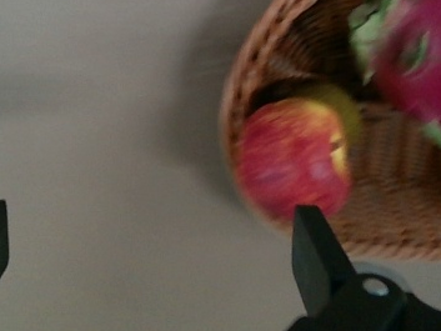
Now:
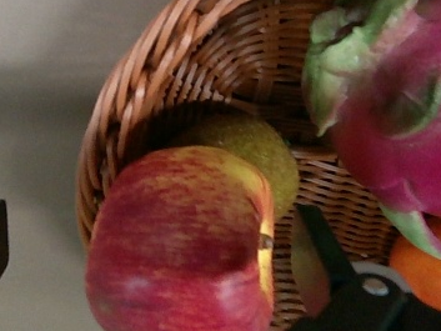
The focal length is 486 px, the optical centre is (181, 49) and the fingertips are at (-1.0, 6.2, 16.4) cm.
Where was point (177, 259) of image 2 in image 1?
[285, 152]
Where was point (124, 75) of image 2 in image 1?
[238, 65]
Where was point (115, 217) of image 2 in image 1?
[248, 140]
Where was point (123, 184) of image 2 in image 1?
[250, 123]
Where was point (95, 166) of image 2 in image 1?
[230, 121]
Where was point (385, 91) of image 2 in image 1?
[395, 49]
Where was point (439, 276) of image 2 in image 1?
out of view
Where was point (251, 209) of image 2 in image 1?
[323, 123]
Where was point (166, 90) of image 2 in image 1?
[266, 73]
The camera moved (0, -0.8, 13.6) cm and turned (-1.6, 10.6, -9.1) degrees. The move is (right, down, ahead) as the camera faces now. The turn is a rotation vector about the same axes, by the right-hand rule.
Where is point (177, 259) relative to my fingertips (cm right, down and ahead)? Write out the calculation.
In image 1: (285, 152)
Lens distortion: small
With the camera's turn undone = (285, 152) rotated by (1.6, -10.6, 9.1) degrees = (178, 144)
Shift in y = 144 − 259 = -115 px
Pixels from centre = 144 − 49 = 95 px
Depth = (focal length × move down − pixels from centre × move ahead) ÷ shift = (486 × (-0.8) − 95 × 13.6) ÷ (-115) = (-388.8 − 1292) ÷ (-115) = -1680.8 ÷ (-115) = 14.6 cm
Right of the camera = (x − centre x) × depth ÷ focal length = (177 − 181) × 14.6 ÷ 486 = -0.1 cm
Down from the camera = (y − centre y) × depth ÷ focal length = (259 − 49) × 14.6 ÷ 486 = 6.3 cm
From the fingertips = (right, down, depth) − fingertips = (-0.1, 6.3, 14.6) − (-1.0, 6.2, 16.4) = (0.9, 0.1, -1.8) cm
Between the fingers? yes
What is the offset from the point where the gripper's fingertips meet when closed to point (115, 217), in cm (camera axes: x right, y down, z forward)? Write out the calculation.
In image 1: (248, 140)
Lens distortion: small
With the camera's turn undone = (248, 140) rotated by (1.6, -10.6, 9.1) degrees = (144, 128)
Shift in y = 128 − 217 = -89 px
Pixels from centre = 128 − 49 = 79 px
Depth = (focal length × move down − pixels from centre × move ahead) ÷ shift = (486 × (-0.8) − 79 × 13.6) ÷ (-89) = (-388.8 − 1074.4) ÷ (-89) = -1463.2 ÷ (-89) = 16.4 cm
Right of the camera = (x − centre x) × depth ÷ focal length = (115 − 181) × 16.4 ÷ 486 = -2.2 cm
Down from the camera = (y − centre y) × depth ÷ focal length = (217 − 49) × 16.4 ÷ 486 = 5.7 cm
From the fingertips = (right, down, depth) − fingertips = (-2.2, 5.7, 16.4) − (-1.0, 6.2, 16.4) = (-1.2, -0.5, 0.0) cm
Between the fingers? yes
